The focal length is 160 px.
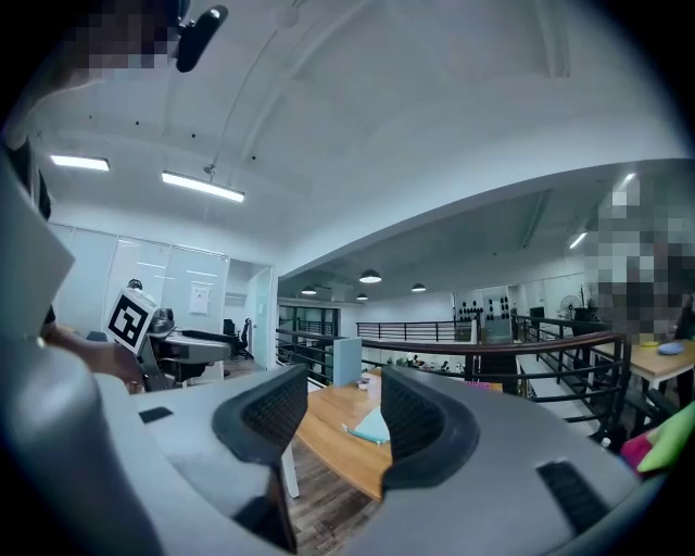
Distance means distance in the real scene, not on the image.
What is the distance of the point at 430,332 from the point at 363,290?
11.314 feet

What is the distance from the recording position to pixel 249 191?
2.564 metres

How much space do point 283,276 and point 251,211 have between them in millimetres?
1509

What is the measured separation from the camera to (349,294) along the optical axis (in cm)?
712.0

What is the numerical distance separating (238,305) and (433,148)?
6.000 m

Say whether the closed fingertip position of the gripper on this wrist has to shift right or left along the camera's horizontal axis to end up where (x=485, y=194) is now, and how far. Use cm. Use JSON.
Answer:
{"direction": "right", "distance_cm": 110.3}

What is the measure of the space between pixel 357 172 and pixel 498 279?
5.535 metres

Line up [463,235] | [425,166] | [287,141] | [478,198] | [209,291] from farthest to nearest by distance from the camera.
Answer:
1. [463,235]
2. [209,291]
3. [287,141]
4. [425,166]
5. [478,198]

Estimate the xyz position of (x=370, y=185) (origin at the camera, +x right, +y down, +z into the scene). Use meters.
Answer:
(0.284, -1.221, 1.836)

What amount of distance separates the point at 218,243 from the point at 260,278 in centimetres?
133.1

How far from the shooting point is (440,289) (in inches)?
221.03

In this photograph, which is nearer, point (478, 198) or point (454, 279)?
point (478, 198)

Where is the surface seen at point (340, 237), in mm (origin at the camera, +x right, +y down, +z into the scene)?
(-97, -612, 2100)

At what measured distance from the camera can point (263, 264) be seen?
10.175ft

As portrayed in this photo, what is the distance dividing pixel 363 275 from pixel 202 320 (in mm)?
3257

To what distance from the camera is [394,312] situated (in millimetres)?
7157

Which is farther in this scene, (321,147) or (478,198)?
(321,147)

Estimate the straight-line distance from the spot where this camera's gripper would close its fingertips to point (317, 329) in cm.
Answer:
754.5

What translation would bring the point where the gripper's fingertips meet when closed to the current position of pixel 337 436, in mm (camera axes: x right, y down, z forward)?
(-35, 550, 405)

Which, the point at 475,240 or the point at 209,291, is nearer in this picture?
the point at 209,291

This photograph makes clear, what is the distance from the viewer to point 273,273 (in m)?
3.238

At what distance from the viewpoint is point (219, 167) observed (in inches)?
77.15

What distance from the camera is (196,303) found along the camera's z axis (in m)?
2.124

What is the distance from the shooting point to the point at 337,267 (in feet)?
20.571

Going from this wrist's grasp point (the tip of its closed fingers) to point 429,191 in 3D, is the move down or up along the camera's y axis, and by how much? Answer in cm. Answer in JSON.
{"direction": "up", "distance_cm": 90.1}

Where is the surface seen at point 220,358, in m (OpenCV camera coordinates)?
(-0.181, 0.107, 0.188)

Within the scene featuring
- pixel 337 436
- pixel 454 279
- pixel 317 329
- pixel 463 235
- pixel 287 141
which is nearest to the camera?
pixel 337 436
